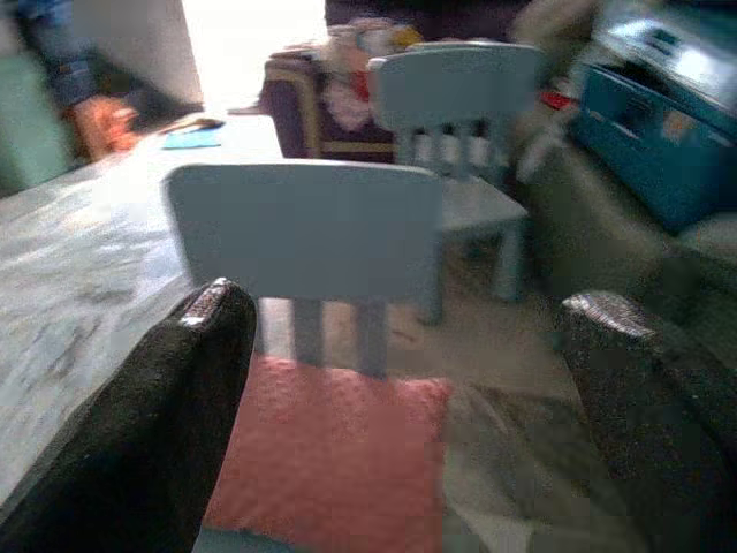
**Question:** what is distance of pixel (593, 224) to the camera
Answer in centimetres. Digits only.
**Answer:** 92.7

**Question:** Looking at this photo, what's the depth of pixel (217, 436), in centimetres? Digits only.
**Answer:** 8.1

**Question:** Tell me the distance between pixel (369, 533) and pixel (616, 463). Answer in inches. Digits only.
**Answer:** 19.1

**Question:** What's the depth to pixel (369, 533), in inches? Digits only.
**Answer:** 19.6

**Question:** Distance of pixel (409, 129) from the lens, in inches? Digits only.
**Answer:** 50.2

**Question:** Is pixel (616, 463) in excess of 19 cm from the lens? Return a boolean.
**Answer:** False

